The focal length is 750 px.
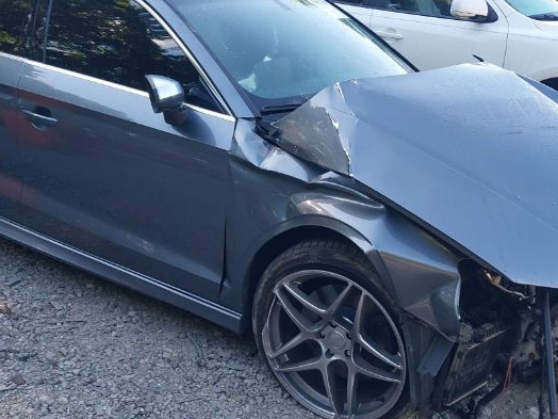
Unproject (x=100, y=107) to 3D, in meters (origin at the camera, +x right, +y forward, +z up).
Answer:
(-0.85, 3.55, 0.49)

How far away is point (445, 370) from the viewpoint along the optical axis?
2.82m

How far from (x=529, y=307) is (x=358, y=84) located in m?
1.13

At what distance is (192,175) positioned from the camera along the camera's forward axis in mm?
3317

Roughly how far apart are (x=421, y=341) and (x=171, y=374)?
1214mm

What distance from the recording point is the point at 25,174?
394 cm

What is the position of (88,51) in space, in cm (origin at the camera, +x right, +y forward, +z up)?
(-95, 371, 79)

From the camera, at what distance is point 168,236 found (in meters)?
3.47

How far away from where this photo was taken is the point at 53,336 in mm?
3698

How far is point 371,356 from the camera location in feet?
10.0

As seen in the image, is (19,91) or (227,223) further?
(19,91)

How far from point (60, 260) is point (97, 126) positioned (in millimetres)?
879

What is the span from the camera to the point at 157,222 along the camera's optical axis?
3488 mm

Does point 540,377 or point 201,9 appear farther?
point 201,9

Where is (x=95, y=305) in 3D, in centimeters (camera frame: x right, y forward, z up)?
(-98, 399, -51)

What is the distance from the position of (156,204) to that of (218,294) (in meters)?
0.51

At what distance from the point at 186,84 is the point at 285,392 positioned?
1446mm

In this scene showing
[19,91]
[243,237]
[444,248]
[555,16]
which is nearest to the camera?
[444,248]

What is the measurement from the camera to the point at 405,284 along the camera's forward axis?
2.74m

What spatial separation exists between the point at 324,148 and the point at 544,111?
1099mm

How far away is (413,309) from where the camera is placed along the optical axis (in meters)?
2.75

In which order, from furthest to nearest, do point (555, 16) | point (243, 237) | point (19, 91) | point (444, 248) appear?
1. point (555, 16)
2. point (19, 91)
3. point (243, 237)
4. point (444, 248)
